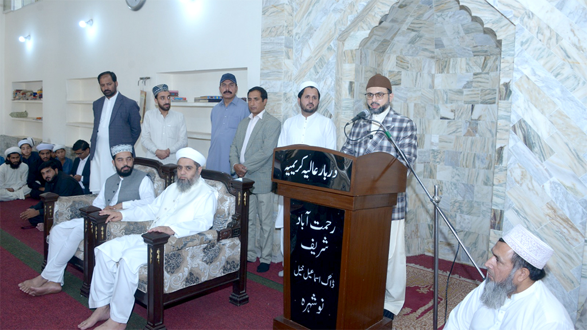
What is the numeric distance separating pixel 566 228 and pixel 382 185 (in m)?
1.46

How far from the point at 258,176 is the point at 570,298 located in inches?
101

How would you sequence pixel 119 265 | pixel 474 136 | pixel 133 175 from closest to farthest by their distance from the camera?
pixel 119 265 → pixel 133 175 → pixel 474 136

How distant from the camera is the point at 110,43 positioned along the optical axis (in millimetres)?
7039

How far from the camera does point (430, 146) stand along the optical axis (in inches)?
192

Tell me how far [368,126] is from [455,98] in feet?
6.55

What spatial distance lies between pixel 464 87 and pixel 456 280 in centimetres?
190

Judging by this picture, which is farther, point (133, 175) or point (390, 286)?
point (133, 175)

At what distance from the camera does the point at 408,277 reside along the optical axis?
413 cm

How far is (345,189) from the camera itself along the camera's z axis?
2.28 metres

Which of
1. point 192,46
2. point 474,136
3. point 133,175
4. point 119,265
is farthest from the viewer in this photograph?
point 192,46

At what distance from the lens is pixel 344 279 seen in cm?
234

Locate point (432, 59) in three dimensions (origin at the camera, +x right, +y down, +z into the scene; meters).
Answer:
(1.45, -1.10, 4.77)

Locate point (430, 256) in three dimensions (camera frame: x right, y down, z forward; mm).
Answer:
(1461, 983, 4875)

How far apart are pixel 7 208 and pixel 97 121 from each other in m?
2.77

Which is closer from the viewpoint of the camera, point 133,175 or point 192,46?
point 133,175

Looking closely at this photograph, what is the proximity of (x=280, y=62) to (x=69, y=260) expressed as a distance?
8.47 ft

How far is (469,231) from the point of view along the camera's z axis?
4.66m

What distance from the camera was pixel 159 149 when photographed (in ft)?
15.6

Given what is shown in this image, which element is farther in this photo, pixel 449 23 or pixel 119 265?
pixel 449 23

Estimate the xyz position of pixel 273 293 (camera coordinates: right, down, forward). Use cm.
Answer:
(-16, 101, 358)

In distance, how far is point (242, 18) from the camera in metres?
4.93

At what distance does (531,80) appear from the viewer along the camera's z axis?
310cm
